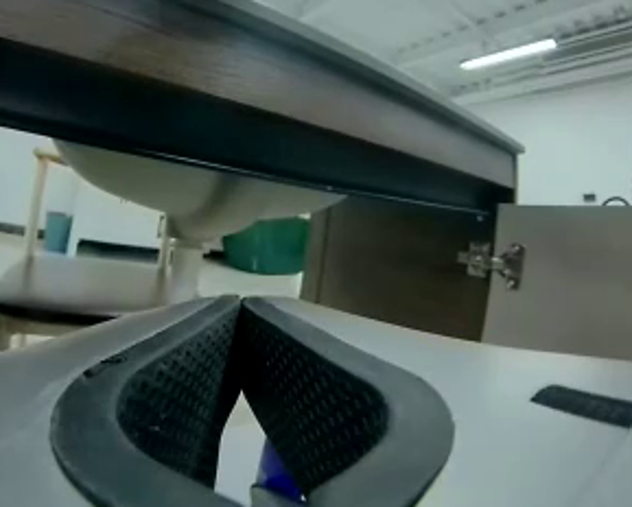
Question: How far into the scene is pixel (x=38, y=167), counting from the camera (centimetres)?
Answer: About 54.6 cm.

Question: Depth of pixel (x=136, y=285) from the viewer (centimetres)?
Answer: About 64.1 cm.

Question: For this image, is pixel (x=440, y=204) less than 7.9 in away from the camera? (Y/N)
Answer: N.

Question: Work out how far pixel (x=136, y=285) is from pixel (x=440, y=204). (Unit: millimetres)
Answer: About 587 mm.

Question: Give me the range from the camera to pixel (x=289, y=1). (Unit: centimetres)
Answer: About 281.0 cm.

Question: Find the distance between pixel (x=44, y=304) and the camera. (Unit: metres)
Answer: About 0.405 m.

